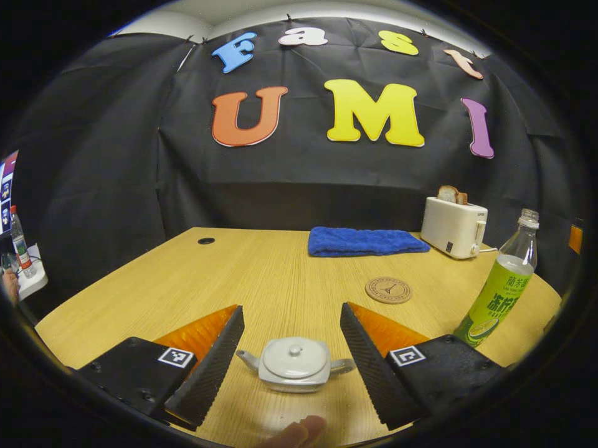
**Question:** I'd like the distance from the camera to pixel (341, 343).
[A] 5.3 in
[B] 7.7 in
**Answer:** [B]

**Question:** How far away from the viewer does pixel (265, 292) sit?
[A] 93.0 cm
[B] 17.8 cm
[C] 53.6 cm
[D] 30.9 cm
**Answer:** [D]

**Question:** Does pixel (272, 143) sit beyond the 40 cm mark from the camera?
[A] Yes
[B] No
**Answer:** [A]

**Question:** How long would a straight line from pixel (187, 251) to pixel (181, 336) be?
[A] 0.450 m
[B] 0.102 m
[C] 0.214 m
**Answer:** [A]

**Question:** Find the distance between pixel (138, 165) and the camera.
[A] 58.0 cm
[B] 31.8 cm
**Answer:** [A]

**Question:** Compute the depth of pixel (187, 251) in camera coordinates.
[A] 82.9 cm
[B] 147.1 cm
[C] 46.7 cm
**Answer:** [C]

